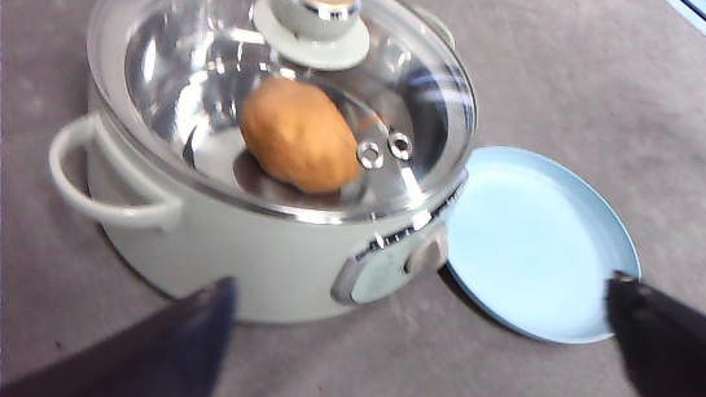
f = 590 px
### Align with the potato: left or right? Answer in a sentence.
To center on the potato, the arm must translate left.

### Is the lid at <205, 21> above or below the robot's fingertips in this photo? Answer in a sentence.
In the photo, the lid at <205, 21> is above the robot's fingertips.

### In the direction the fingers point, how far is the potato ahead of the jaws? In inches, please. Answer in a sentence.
Ignoring sideways offset, the potato is ahead of the fingertips along the gripper's axis by 10.1 in.

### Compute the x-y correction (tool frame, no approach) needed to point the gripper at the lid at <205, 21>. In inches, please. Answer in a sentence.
In the wrist camera view, aligning the jaws with the lid at <205, 21> takes a move of 6.1 in left and 1.1 in up.

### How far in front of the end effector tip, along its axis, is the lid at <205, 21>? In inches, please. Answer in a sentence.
The gripper's remaining advance to be level with the lid at <205, 21> is 12.4 in.

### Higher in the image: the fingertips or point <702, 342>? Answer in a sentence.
The fingertips are higher in the image.

